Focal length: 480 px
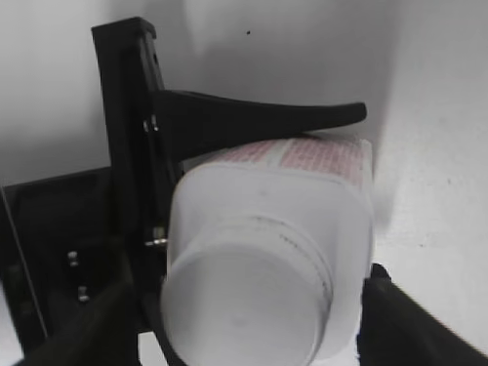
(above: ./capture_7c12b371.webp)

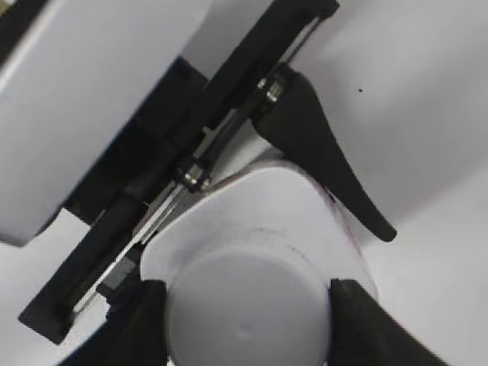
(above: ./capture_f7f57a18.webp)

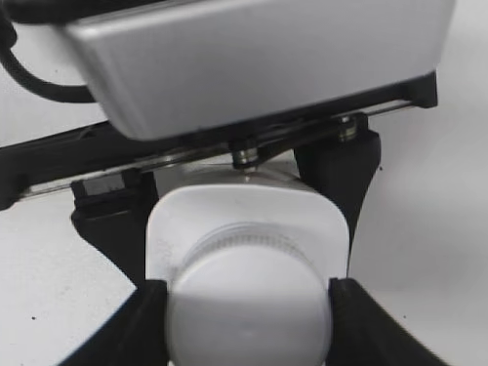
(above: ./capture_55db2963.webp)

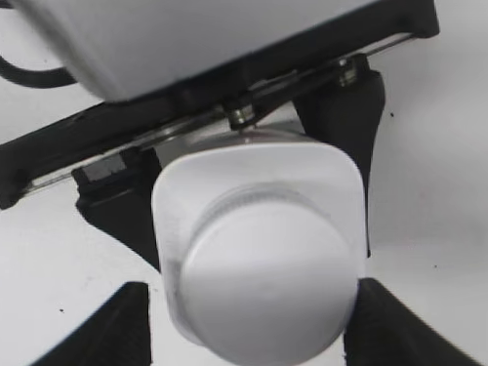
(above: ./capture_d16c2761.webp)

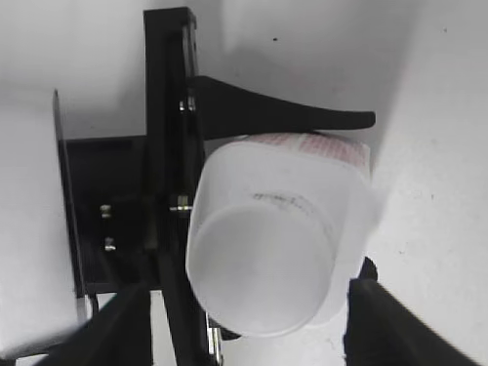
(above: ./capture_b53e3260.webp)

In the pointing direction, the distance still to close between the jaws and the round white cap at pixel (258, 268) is 8 mm.
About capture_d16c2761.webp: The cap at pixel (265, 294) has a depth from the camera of 101 mm.
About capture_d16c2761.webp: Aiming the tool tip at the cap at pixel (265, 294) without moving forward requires 3 mm to the right and 17 mm up.
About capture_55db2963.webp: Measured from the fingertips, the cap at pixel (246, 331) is 17 mm away.
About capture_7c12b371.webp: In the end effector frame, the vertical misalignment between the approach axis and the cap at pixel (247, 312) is 11 mm up.
